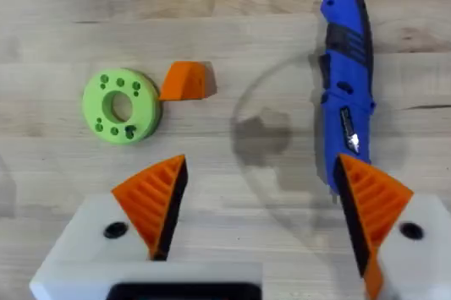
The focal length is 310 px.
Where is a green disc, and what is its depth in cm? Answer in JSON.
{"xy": [118, 80], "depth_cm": 35.5}
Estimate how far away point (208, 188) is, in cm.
38.6
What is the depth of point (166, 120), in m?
0.376
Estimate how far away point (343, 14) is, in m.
0.302
